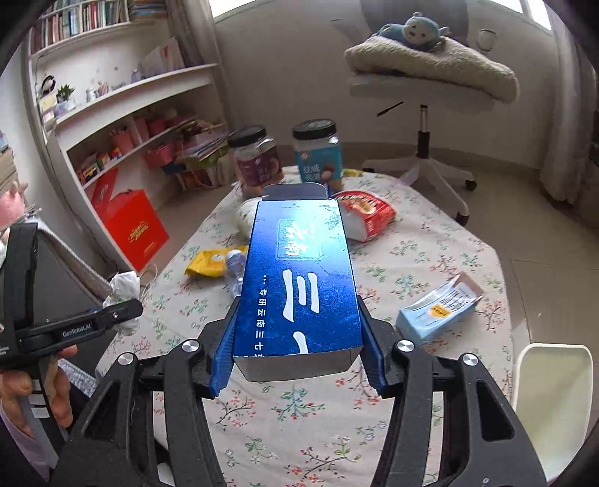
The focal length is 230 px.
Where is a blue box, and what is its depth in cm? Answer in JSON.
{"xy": [298, 327], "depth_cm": 9.4}
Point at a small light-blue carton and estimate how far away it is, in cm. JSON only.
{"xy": [421, 321], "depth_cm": 22.6}
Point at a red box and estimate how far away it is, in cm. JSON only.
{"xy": [130, 217], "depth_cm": 79.0}
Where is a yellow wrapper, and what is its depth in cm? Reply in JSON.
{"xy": [209, 262], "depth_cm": 39.5}
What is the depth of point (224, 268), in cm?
36.5
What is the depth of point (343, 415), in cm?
19.4
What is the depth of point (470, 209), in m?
0.775
